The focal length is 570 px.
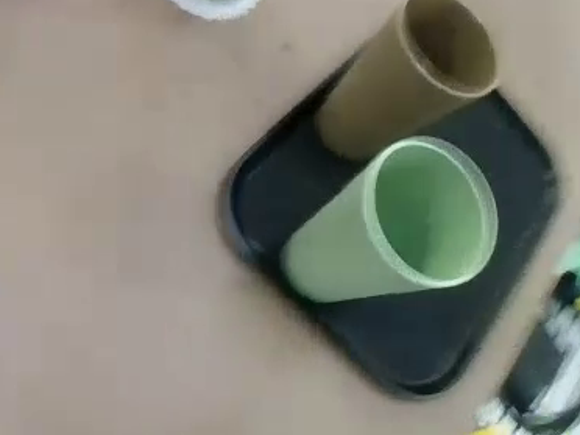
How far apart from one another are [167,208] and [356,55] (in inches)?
8.92

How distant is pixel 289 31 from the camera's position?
1.586ft

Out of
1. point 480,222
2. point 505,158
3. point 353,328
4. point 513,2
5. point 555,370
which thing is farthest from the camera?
point 555,370

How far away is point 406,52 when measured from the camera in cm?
34.2

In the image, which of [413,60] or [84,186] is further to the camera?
[84,186]

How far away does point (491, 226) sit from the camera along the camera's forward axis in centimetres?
31.8

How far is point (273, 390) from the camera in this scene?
16.15 inches

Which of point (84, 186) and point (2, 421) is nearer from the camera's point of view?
point (2, 421)

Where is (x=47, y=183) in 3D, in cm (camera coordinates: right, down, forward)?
(-17.3, -2.6, 38.0)

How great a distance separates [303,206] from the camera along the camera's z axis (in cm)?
45.0

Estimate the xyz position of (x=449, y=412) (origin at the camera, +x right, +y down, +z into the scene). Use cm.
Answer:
(13.9, 16.9, 46.0)

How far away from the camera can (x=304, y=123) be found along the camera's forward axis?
46.7 cm

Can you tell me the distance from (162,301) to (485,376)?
0.296 metres

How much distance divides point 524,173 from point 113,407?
45.1cm

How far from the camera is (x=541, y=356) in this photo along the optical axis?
68.7cm

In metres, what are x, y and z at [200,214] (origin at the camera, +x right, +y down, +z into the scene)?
(-0.067, -0.003, 0.419)

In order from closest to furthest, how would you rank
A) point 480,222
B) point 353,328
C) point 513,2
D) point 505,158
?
point 480,222 < point 353,328 < point 505,158 < point 513,2

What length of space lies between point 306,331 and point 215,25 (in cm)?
26.2

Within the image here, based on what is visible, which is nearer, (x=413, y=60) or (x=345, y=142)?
(x=413, y=60)

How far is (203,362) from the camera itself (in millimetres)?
396

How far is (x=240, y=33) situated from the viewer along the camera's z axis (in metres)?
0.464

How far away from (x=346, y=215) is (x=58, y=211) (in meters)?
0.207

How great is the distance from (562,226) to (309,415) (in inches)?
13.66
